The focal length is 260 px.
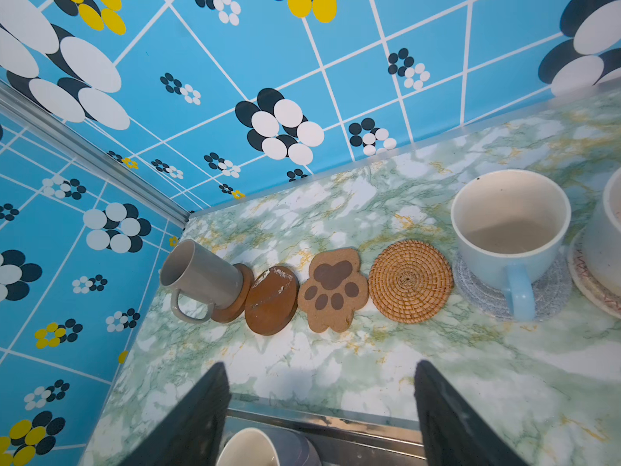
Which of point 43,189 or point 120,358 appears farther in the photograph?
point 120,358

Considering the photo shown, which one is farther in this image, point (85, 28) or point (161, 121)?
point (161, 121)

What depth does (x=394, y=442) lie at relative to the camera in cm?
26.6

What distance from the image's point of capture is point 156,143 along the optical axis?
2.010ft

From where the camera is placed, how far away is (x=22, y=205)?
55.6cm

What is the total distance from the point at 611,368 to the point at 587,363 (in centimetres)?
1.5

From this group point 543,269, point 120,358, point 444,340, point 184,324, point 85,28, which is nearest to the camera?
point 543,269

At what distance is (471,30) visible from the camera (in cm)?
33.4

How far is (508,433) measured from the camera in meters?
0.231

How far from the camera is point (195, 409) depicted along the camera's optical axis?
0.236 feet

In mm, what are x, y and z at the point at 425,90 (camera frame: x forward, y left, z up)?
(407, -186, 217)

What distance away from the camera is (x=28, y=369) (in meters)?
0.540

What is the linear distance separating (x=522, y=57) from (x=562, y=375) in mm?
376

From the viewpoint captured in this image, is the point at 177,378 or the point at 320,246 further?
the point at 177,378

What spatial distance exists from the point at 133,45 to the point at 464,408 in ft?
1.955

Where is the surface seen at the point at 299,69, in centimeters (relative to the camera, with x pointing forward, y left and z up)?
(42.0, 1.7, 25.2)

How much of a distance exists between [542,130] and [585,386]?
0.968 ft

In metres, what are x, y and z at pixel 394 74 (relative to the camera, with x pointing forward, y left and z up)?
(0.397, -0.132, 0.234)

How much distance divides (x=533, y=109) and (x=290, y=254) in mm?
438

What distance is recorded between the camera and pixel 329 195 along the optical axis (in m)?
0.504

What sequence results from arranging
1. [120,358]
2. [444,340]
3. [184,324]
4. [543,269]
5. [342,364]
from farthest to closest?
[120,358], [184,324], [342,364], [444,340], [543,269]

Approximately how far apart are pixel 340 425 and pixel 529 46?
0.514m

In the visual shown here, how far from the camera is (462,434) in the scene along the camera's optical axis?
0.206 feet
